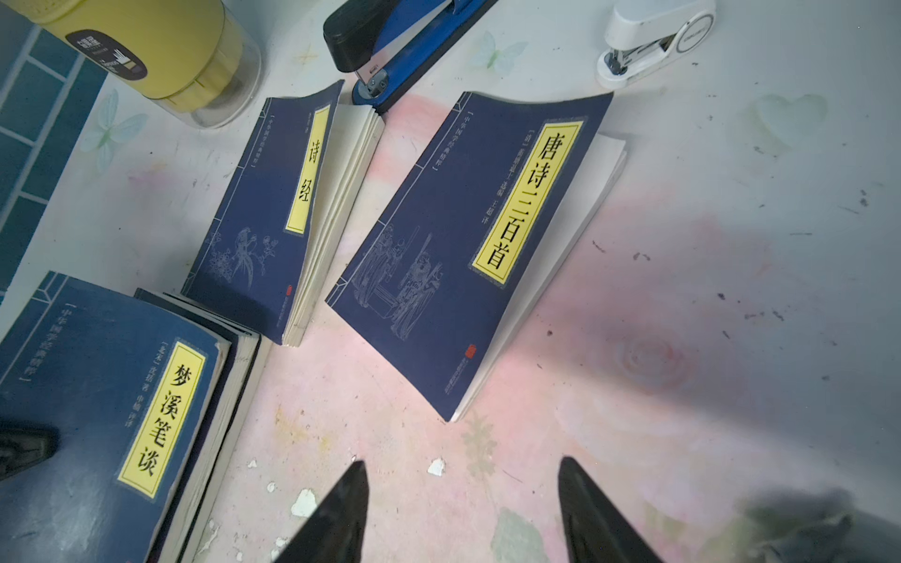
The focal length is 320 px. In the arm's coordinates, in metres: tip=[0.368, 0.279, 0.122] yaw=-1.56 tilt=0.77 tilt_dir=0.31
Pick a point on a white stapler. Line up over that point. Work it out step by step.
White stapler: pixel (653, 39)
Spot straight below the gripper: (500, 422)
Offset right in the picture ~ 0.106 m
Offset up in the picture ~ 0.215 m
Picture right, in the arm's axes = (cos(yaw), sin(yaw)) = (cos(-1.56), sin(-1.56)) = (0.011, -1.000)
Picture up, in the arm's axes = (-sin(yaw), cos(yaw)) = (1.000, 0.011)
Move = offset right * picture right + offset up * picture up = 0.106 * (0.011, -1.000) + 0.215 * (1.000, 0.011) = (0.216, -0.104) m
New position = tip + move = (0.368, 0.279) + (0.216, -0.104) = (0.584, 0.175) m
Length of the move = sqrt(0.216**2 + (-0.104)**2) = 0.240 m
Lined up before moving (within 0.02 m)? 0.240 >= 0.02, so no
